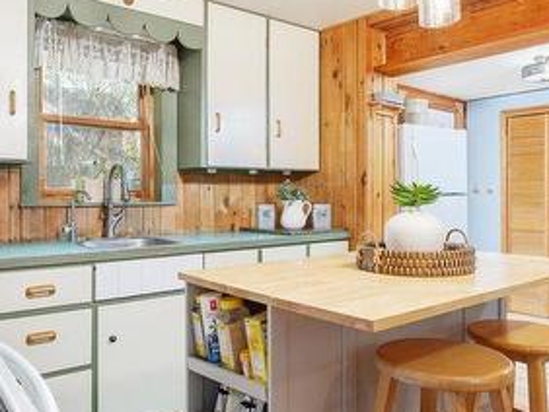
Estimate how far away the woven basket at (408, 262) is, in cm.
151.3
